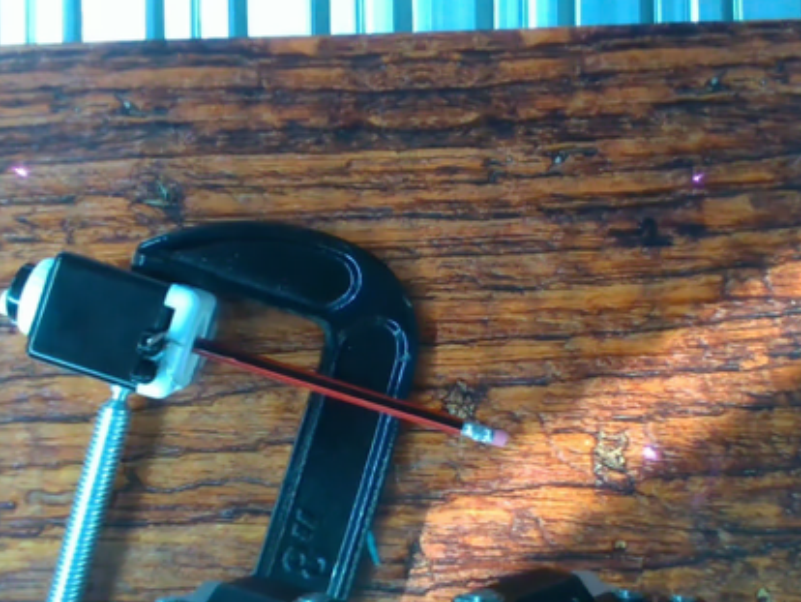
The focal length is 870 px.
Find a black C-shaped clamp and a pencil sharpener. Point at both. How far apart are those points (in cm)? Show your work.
Black C-shaped clamp: at (291, 268), depth ≈ 40.6 cm
Pencil sharpener: at (111, 324), depth ≈ 33.7 cm
Offset in the image plane ≈ 6.5 cm
Depth offset = 40.6 - 33.7 = 6.9 cm
Distance = sqrt(offset in the image plane^2 + depth offset^2) = sqrt(6.5^2 + 6.9^2) = 9.5 cm
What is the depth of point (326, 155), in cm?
42.2
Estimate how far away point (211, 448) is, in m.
0.421
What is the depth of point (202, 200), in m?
0.421
